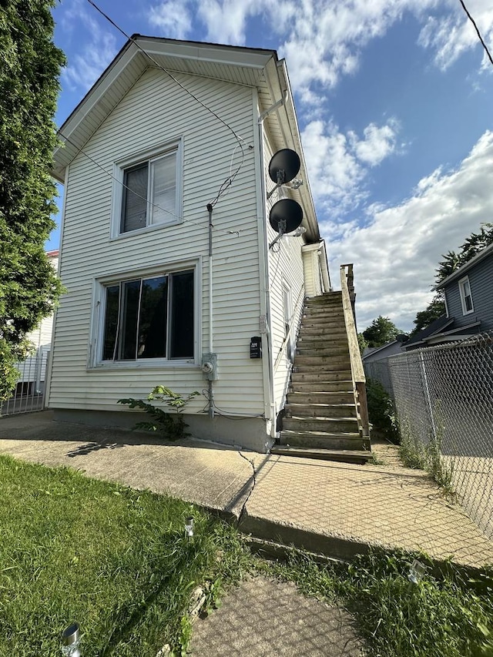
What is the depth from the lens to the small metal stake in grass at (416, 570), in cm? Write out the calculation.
Edges: (419, 561), (412, 583)
Real size across the line of sight ≈ 14.3 cm
Apparent size = √((419 − 412)² + (583 − 561)²) = 23 px
Focal length ≈ 290 px
Depth = focal length × real size / apparent size = 290 × 14.3 / 23 = 180.3 cm
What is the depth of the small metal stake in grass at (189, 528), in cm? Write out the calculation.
Edges: (189, 516), (189, 538)
Real size across the line of sight ≈ 17.1 cm
Apparent size = 538 − 516 = 22 px
Depth = focal length × real size / apparent size = 290 × 17.1 / 22 = 225.4 cm
